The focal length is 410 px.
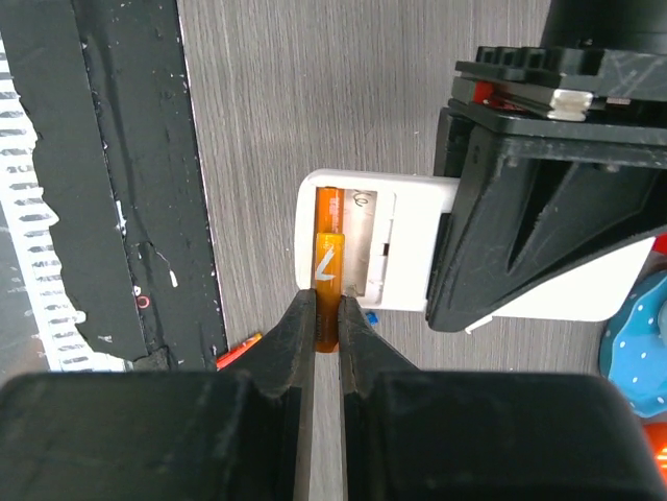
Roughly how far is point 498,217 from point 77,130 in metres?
0.267

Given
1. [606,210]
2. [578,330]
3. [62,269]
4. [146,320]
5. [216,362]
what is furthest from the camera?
[578,330]

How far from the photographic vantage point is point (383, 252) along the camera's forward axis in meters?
0.154

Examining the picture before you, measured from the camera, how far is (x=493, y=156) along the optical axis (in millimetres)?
113

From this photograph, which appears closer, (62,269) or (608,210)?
(608,210)

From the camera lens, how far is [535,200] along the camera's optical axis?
0.129 meters

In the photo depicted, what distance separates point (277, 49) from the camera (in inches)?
11.40

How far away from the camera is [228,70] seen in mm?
284

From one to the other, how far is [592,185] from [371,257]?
0.076m

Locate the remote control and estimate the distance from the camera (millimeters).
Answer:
[401, 245], 151 millimeters

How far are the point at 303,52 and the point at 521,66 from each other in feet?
0.697

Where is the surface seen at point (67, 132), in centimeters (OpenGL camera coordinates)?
(-17.5, 7.7, -26.3)

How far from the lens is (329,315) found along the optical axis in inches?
5.61

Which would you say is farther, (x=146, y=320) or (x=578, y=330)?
(x=578, y=330)

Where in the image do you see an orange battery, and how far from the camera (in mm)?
(325, 266), 141 mm

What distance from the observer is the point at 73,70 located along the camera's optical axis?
0.255 meters

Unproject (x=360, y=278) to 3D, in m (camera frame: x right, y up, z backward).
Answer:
(0.010, -0.011, -0.161)

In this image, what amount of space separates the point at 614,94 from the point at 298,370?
3.90 inches

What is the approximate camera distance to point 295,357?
85 millimetres
